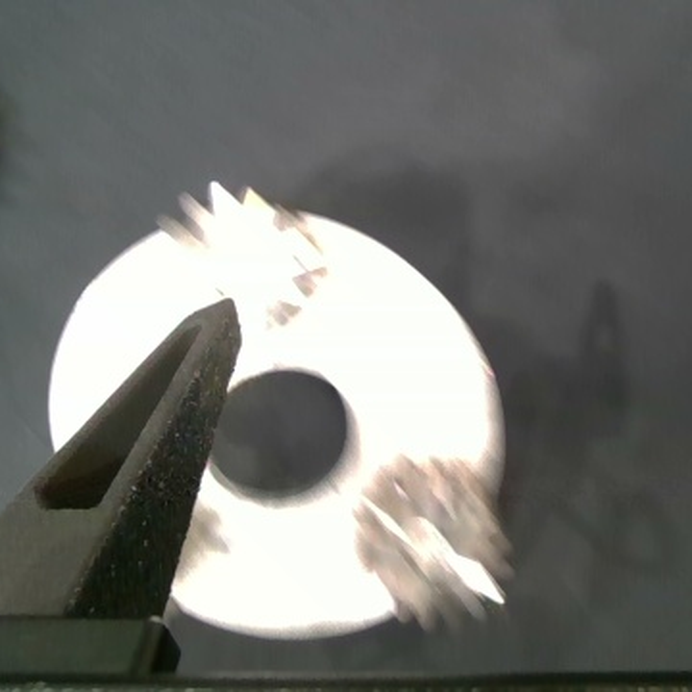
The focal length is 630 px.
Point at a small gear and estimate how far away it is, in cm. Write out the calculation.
Pixel: (429, 544)
Endpoints: (366, 566), (495, 516)
Size in the image = √((495 - 366)² + (566 - 516)²) = 138 px
True size ≈ 4.7 cm
Distance = focal length × true size / size in the image = 630 × 4.7 / 138 = 21.5 cm
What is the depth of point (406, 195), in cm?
19.3
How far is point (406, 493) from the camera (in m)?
0.209
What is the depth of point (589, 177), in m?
0.194
